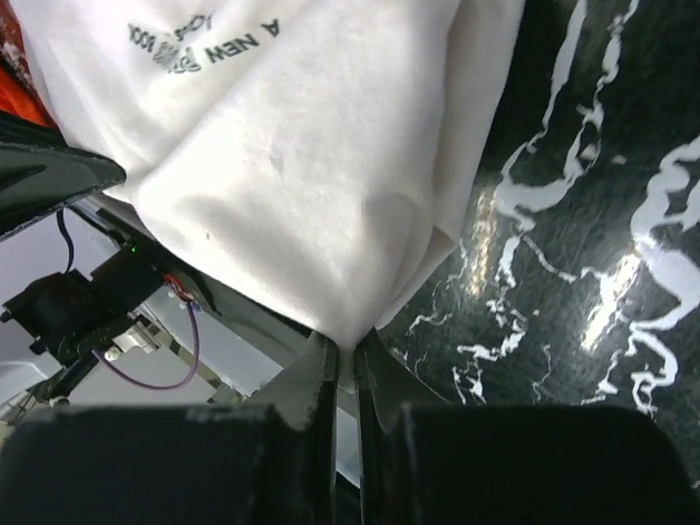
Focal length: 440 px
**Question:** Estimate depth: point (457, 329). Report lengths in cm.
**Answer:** around 21.4 centimeters

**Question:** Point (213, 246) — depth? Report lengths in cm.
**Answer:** around 14.6 centimeters

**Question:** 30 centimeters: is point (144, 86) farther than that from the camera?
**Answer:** no

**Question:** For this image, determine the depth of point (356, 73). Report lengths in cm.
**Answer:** around 11.0 centimeters

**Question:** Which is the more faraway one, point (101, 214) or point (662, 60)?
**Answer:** point (101, 214)

